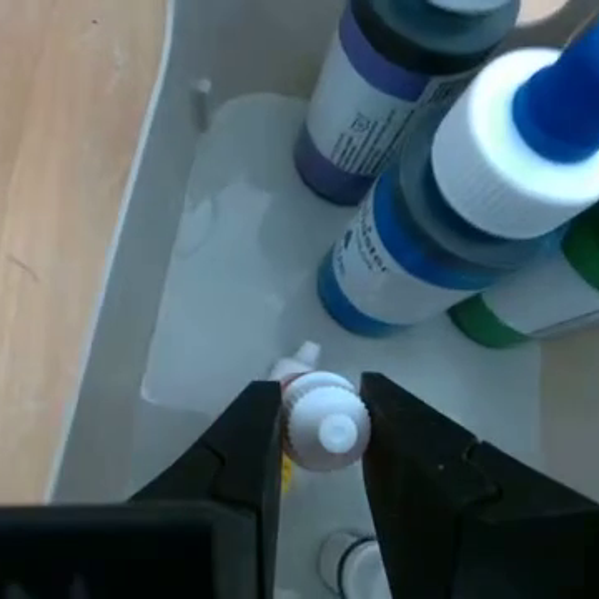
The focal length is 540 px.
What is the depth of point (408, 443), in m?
0.076
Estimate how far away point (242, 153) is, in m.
0.179
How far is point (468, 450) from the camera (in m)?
0.073
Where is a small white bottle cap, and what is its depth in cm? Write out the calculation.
Pixel: (514, 192)
Endpoints: (465, 92), (586, 207)
Size in pixels = √((586 − 465)² + (207 − 92)²) = 167 px
Real size ≈ 2.6 cm
Distance from the camera = focal length × real size / size in pixels = 540 × 2.6 / 167 = 8.4 cm
